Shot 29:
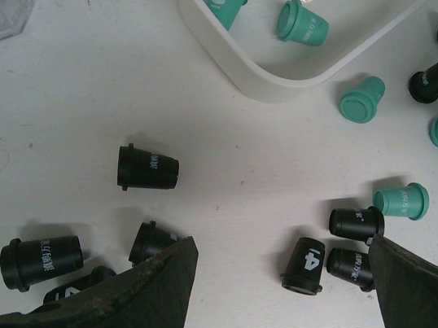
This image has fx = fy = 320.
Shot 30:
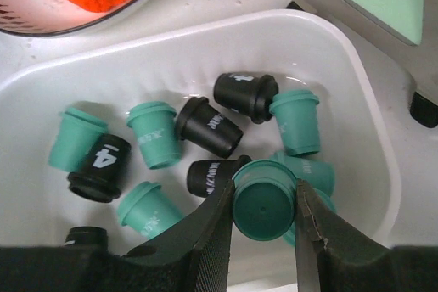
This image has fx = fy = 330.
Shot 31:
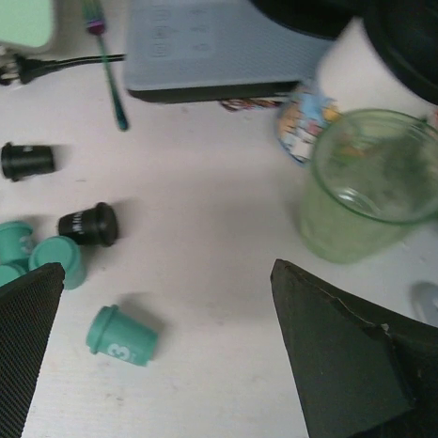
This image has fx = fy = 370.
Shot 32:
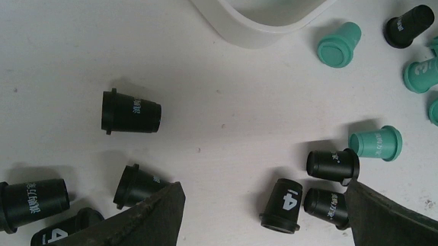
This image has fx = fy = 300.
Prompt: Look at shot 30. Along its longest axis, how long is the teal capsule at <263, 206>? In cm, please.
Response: 3.4

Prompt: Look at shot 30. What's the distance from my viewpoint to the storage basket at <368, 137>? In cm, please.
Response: 19.7

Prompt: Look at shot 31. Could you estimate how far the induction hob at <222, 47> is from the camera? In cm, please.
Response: 33.3

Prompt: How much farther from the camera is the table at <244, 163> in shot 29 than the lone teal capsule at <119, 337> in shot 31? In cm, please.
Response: 4.2

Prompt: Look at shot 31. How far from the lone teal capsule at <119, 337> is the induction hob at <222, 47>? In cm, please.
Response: 26.5

